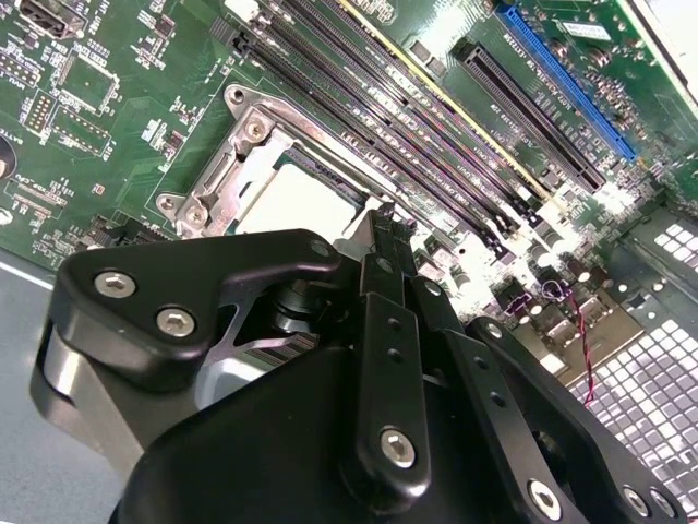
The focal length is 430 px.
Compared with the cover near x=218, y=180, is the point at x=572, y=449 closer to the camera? yes
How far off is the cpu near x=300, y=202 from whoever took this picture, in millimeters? about 184 millimeters
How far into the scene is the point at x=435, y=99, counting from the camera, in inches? about 6.8 inches
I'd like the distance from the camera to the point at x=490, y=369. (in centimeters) about 9.3 centimeters
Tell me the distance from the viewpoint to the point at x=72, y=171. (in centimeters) about 17.5 centimeters
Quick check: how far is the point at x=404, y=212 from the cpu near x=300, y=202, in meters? about 0.048 meters
